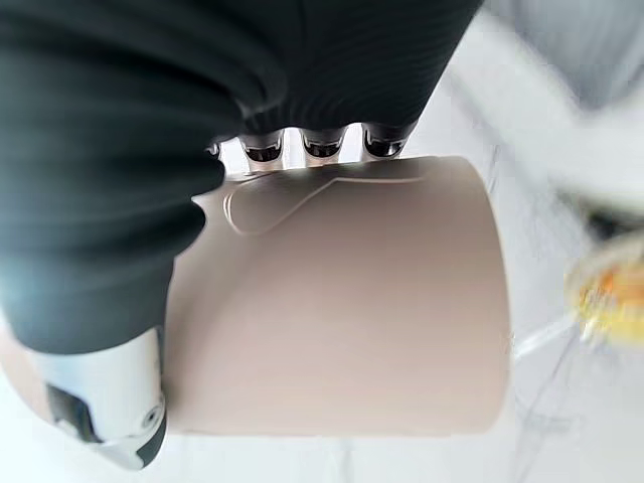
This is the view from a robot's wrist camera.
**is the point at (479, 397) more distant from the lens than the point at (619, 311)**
No

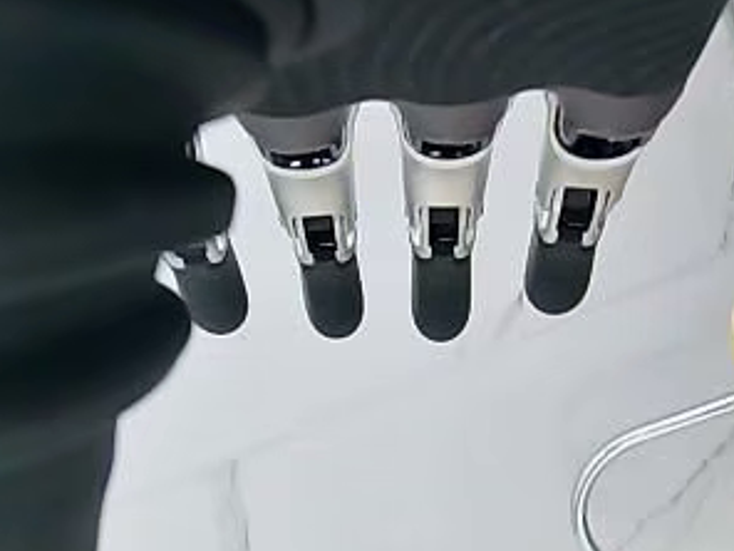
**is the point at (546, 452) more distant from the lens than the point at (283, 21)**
Yes

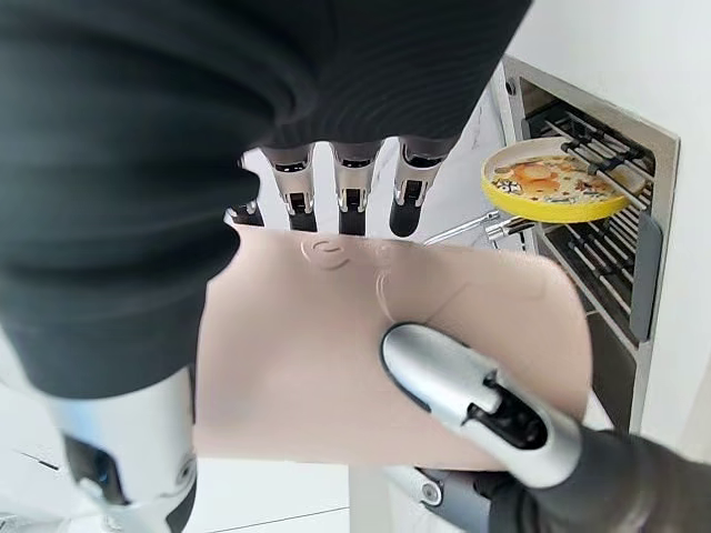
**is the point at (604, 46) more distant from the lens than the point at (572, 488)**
Yes

